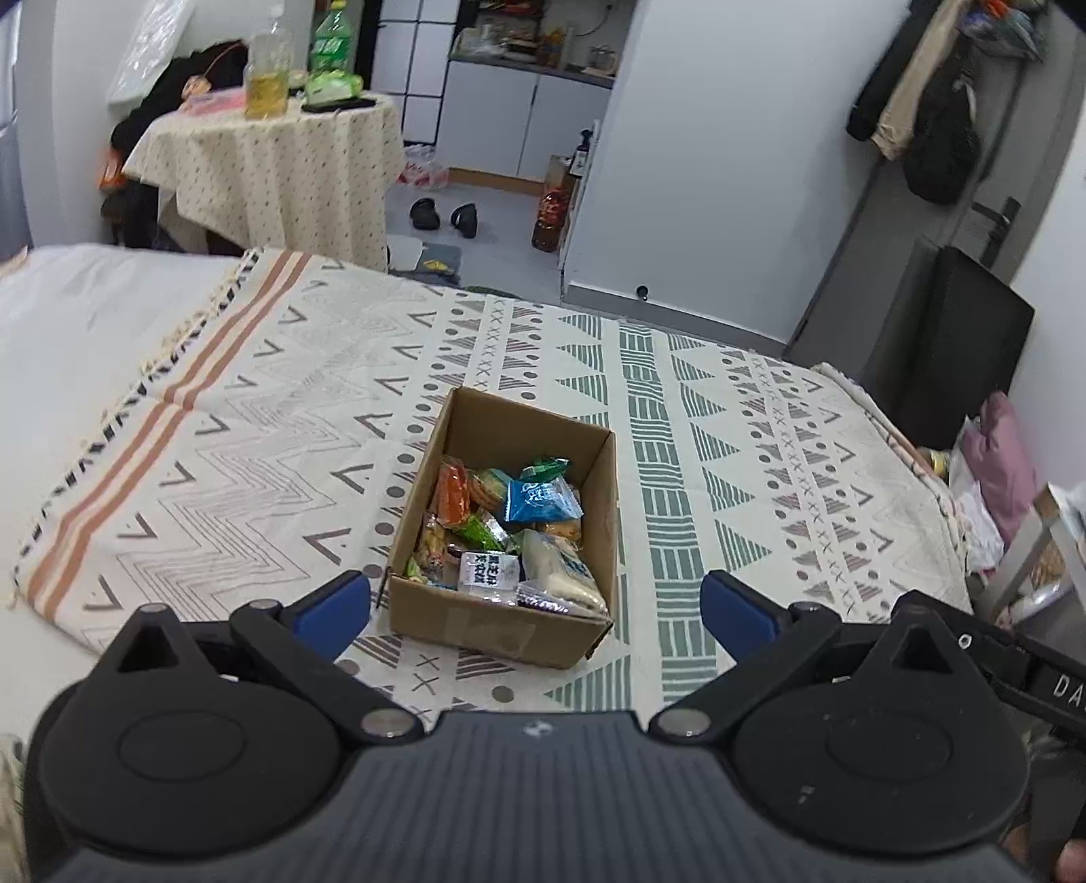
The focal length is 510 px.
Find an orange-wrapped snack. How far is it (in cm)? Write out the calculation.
Location: (450, 494)
Opposite edges: (451, 528), (454, 458)
Span in pixels = √((454 − 451)² + (528 − 458)²) = 70 px
Physical span ≈ 5.9 cm
Depth = focal length × physical span ÷ span in pixels = 510 × 5.9 ÷ 70 = 43.0 cm
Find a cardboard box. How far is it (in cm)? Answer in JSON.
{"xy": [484, 430], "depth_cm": 46.5}
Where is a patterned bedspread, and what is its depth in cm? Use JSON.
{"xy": [254, 467], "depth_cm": 45.7}
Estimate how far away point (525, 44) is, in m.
2.103
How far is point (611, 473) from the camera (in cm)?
41.7
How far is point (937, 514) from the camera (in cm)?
55.7
